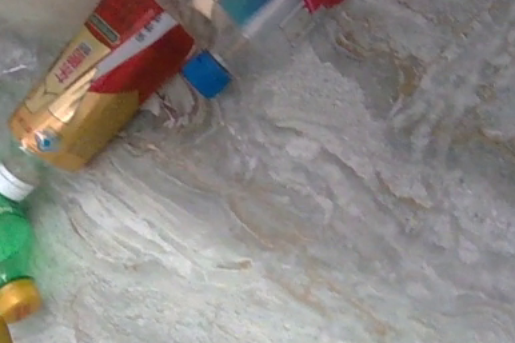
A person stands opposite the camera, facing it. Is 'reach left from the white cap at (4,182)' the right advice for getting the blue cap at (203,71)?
yes

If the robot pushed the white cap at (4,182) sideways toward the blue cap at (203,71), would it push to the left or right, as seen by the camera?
right

